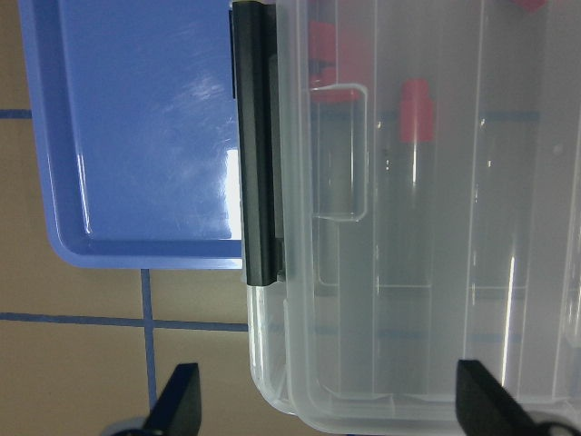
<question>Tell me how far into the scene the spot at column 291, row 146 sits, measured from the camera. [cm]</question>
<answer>Looks like 27cm.</answer>
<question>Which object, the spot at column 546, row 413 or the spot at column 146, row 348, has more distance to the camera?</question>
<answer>It's the spot at column 146, row 348.</answer>
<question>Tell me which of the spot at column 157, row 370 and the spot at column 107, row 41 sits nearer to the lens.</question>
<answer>The nearer one is the spot at column 107, row 41.</answer>
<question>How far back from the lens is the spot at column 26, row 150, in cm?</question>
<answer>About 46cm.</answer>
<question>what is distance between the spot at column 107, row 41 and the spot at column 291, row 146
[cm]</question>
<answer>About 28cm apart.</answer>
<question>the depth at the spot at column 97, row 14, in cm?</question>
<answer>42cm.</answer>
